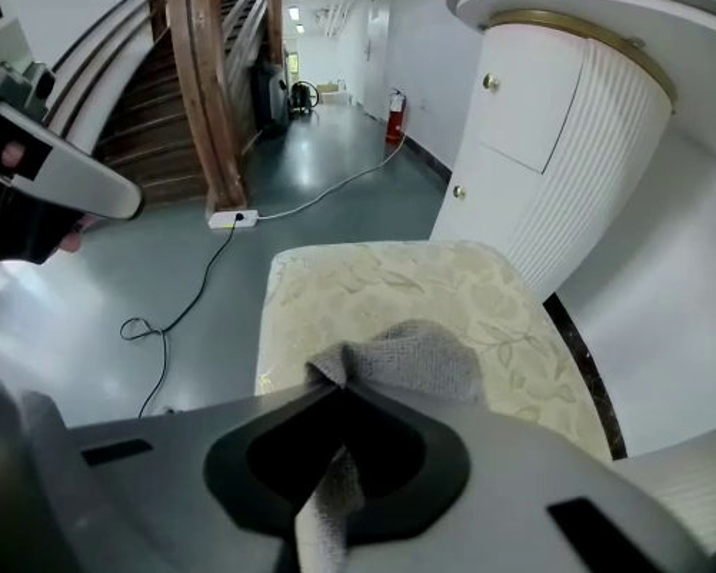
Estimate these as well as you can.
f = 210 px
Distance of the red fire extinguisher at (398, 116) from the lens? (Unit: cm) 160.2 centimetres
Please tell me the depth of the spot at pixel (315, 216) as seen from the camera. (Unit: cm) 93.5 centimetres
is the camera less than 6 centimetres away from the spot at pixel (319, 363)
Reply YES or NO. NO
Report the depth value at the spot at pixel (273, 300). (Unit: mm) 151 millimetres
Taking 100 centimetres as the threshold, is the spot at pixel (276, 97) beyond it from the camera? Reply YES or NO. YES
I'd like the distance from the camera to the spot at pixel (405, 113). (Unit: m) 1.630 metres
